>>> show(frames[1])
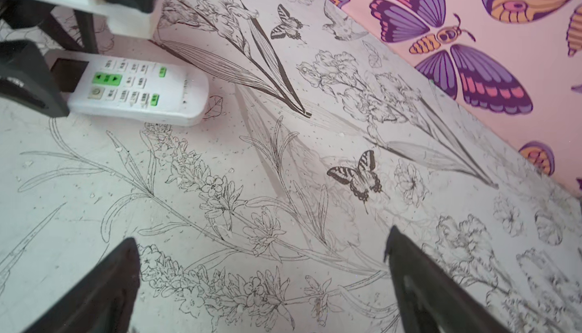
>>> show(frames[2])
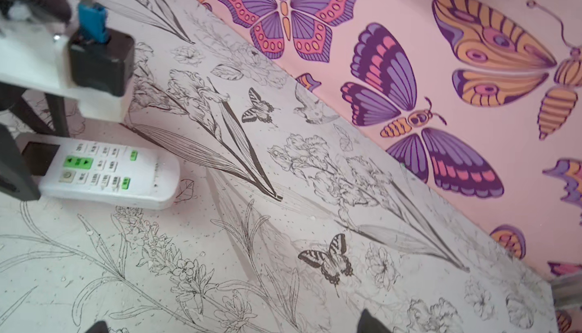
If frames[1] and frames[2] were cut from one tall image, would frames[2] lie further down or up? up
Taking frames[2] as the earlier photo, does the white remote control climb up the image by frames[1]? yes
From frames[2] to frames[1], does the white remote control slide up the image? yes
